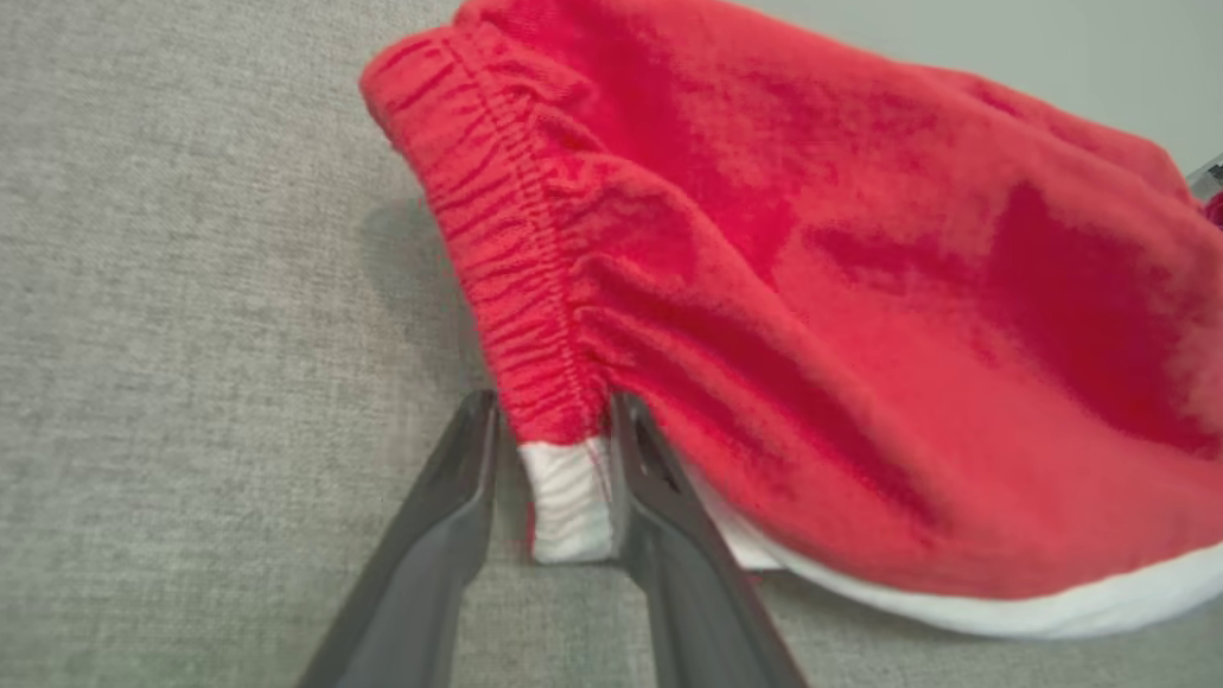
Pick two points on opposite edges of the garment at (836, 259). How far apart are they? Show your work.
Real size: about 10.5 cm
Edge pixels: (785, 567), (871, 53)
Size in the image = sqrt((871 - 785)^2 + (567 - 53)^2) = 521 px
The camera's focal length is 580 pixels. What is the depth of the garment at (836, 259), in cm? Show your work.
Distance = focal length * real size / size in the image = 580 * 10.5 / 521 = 11.7 cm
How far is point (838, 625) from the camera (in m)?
0.120
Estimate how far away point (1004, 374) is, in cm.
13.2
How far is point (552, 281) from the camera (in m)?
0.104
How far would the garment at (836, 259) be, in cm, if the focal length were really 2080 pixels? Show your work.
Distance = focal length * real size / size in the image = 2080 * 10.5 / 521 = 41.9 cm
